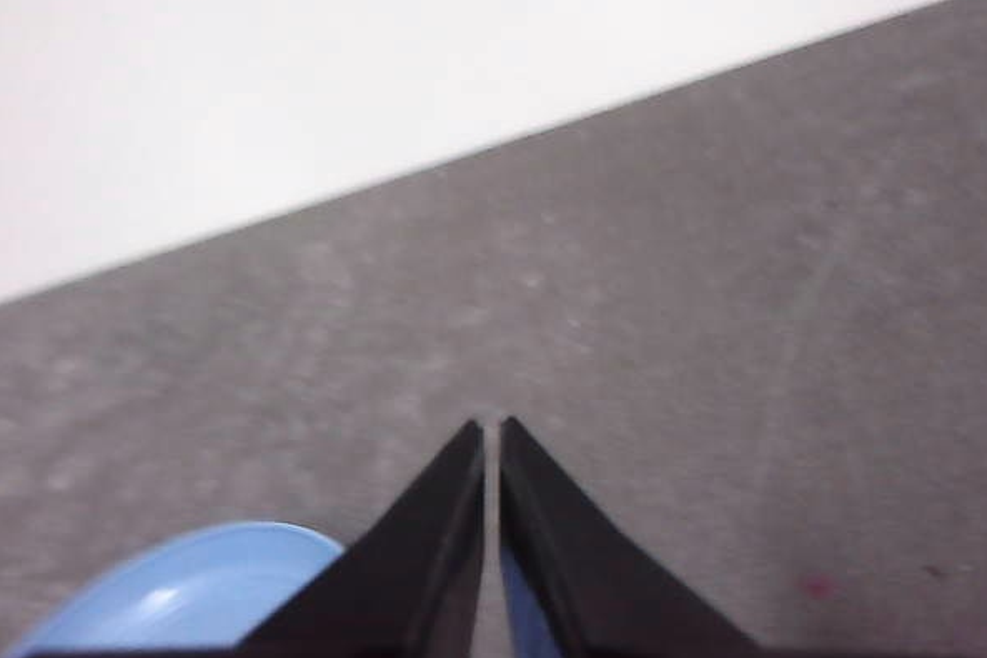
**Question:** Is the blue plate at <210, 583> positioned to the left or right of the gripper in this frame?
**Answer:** left

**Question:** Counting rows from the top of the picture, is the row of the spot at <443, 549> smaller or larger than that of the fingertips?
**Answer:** larger

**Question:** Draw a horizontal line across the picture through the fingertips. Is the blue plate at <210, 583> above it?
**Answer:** no

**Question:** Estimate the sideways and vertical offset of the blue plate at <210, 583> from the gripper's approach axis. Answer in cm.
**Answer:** left by 12.7 cm, down by 18.8 cm

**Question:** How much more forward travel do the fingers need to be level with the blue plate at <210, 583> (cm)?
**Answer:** 16.4 cm

